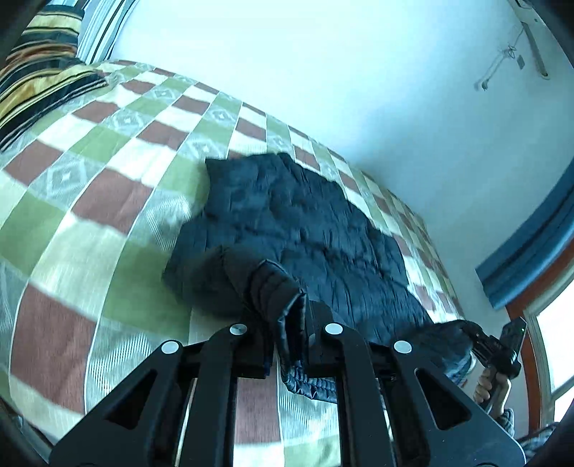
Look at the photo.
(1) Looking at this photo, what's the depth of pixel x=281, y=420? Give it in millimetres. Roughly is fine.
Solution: 176 mm.
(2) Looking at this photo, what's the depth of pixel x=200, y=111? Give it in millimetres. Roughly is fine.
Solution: 514 mm.
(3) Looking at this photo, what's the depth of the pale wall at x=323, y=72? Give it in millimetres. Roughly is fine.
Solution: 691 mm.
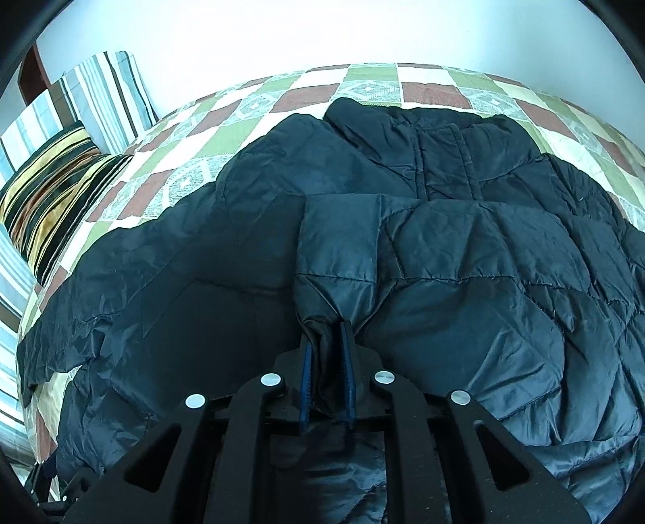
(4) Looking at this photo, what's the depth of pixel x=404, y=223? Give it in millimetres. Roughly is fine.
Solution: 128 mm.
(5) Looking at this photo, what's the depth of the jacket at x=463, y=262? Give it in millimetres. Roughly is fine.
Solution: 112 mm.
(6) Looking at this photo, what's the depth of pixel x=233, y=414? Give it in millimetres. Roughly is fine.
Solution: 57 mm.
